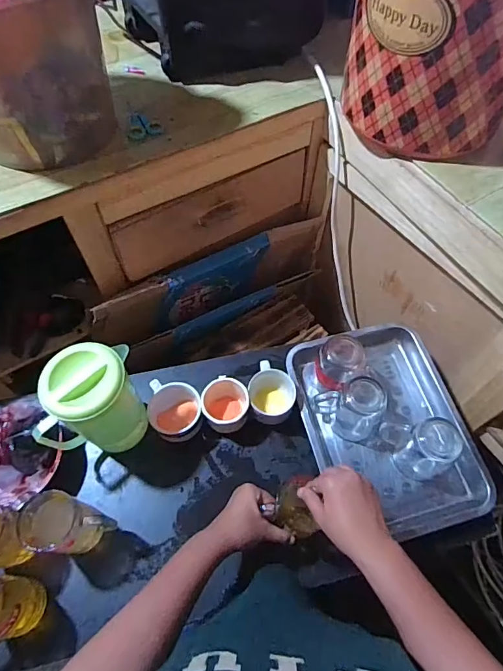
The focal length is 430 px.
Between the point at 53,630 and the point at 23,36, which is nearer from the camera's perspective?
the point at 23,36

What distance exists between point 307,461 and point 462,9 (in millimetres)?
669

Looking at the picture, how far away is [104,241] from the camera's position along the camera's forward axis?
73.7cm

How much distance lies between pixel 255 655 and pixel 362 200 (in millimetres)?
736

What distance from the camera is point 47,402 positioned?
57.5 centimetres

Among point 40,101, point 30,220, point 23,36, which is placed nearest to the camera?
point 23,36

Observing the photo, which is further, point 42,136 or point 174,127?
point 174,127

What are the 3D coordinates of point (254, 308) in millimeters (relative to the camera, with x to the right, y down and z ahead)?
(9, -64, 979)

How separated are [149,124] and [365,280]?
546mm

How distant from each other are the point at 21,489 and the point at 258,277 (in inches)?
25.84

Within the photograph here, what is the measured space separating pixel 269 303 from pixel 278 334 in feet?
0.256

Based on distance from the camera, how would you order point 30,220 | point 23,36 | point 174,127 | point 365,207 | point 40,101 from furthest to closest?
point 365,207
point 174,127
point 30,220
point 40,101
point 23,36

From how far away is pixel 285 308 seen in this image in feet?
3.340

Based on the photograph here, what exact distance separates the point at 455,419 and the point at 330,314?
1.571 feet

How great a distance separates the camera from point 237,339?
971 mm

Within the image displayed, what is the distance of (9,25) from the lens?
1.628 feet

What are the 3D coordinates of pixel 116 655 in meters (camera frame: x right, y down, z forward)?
(-0.128, 0.303, 0.429)

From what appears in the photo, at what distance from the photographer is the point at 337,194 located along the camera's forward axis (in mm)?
846

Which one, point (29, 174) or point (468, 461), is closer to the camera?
point (29, 174)

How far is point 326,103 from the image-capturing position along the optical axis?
0.752 metres

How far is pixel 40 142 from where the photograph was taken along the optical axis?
0.607 m

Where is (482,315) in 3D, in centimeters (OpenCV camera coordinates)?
(39.4, -3.6, 70.8)

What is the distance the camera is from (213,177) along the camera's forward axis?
29.60 inches
